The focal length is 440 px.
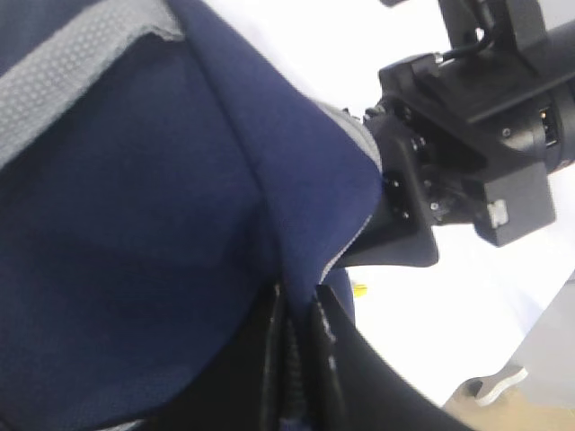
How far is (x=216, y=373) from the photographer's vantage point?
0.251 ft

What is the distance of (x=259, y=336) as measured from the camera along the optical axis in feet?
0.290

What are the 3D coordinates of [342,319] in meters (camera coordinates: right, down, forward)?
(0.012, 0.026, 0.096)

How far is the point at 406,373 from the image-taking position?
39.9cm

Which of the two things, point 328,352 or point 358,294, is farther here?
point 358,294

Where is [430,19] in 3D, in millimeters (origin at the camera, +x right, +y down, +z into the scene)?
(186, -235, 577)

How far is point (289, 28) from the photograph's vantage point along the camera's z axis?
18.45 inches

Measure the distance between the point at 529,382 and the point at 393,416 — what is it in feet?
5.183

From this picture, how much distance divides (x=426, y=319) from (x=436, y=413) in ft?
1.275

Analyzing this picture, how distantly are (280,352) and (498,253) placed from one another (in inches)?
18.49

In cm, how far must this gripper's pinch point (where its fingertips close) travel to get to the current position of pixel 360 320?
29.4

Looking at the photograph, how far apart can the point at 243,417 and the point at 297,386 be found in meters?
0.036

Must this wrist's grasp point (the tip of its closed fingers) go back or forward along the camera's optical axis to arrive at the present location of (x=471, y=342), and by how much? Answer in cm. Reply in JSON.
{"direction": "forward", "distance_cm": 32.1}

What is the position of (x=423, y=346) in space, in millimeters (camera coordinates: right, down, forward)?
(127, 136, 416)

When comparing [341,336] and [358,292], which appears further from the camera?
[358,292]

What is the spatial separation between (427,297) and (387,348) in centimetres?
7.0

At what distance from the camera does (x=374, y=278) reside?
0.417 metres

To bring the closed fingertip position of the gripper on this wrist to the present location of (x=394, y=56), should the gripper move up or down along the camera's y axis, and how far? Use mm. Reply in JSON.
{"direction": "up", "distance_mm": 206}

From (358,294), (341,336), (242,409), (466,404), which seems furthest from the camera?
(466,404)

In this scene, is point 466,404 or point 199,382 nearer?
point 199,382

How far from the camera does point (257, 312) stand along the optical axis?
0.099 metres

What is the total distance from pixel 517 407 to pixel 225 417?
5.324 feet

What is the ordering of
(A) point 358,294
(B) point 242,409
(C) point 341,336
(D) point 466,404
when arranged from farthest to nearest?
(D) point 466,404 → (A) point 358,294 → (C) point 341,336 → (B) point 242,409

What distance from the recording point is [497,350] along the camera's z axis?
45.1cm

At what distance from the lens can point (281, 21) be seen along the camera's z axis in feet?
1.532

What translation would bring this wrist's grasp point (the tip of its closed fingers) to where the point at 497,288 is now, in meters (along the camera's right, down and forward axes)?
(0.223, 0.059, 0.359)

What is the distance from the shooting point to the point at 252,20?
0.452 metres
